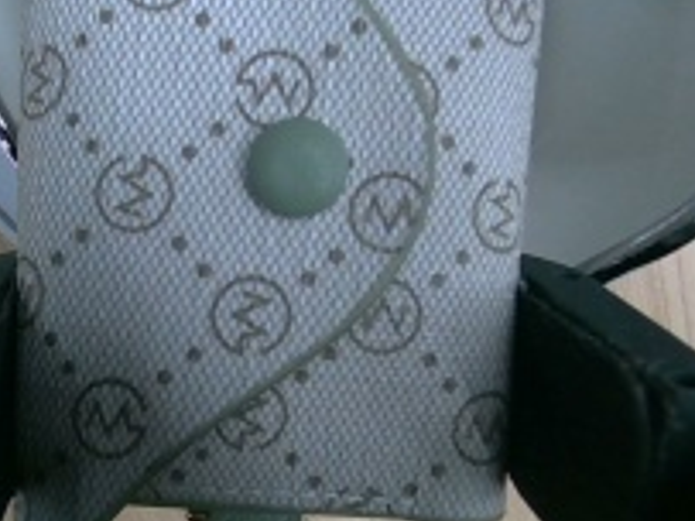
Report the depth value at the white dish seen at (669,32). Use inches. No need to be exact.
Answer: Approximately 5 in
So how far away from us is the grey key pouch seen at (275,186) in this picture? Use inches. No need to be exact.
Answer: Approximately 3 in
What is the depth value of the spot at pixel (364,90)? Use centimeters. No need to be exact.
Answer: Approximately 8 cm
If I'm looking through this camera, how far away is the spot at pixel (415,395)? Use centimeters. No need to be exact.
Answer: Approximately 9 cm
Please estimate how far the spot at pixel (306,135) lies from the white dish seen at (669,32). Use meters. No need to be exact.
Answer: Approximately 0.08 m
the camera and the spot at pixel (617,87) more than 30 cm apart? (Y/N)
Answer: N
